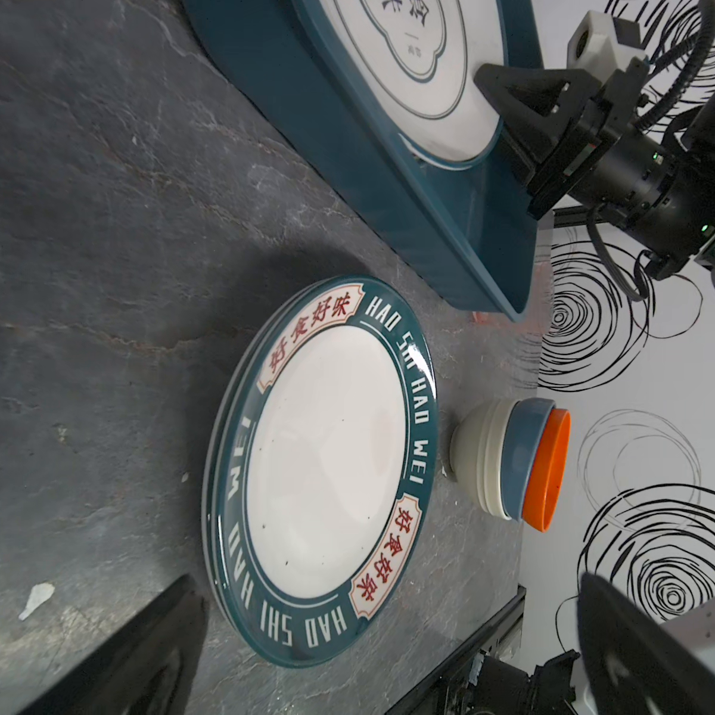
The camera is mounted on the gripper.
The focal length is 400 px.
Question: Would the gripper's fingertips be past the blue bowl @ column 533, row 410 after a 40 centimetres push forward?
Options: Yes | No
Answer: Yes

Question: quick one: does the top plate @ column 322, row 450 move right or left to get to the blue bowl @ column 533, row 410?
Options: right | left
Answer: right

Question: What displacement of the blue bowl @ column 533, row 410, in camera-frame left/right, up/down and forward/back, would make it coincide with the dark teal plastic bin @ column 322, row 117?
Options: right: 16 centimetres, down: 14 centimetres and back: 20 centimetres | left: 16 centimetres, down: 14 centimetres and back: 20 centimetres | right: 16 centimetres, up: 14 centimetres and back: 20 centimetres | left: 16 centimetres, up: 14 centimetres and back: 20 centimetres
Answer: left: 16 centimetres, up: 14 centimetres and back: 20 centimetres

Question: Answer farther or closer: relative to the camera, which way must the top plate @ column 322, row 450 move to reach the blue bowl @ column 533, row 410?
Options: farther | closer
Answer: farther

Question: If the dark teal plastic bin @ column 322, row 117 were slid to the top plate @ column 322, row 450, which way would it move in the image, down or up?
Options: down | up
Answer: down

